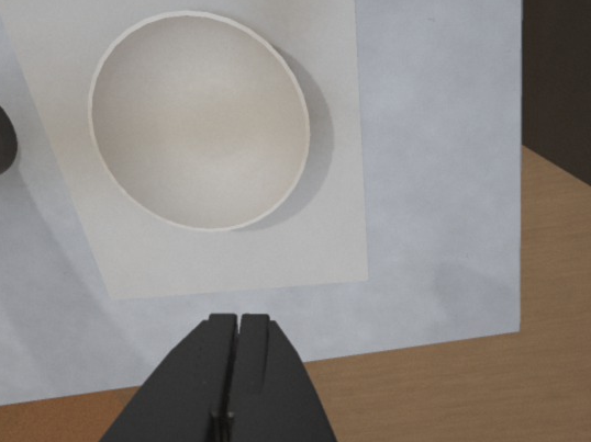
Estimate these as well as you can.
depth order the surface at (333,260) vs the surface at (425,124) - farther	surface at (333,260)
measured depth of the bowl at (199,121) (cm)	34.9
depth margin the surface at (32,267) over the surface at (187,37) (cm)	13.0
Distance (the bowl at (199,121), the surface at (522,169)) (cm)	113.9
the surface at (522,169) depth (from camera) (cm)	120.5
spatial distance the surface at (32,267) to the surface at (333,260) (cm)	31.7
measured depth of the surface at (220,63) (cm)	32.4
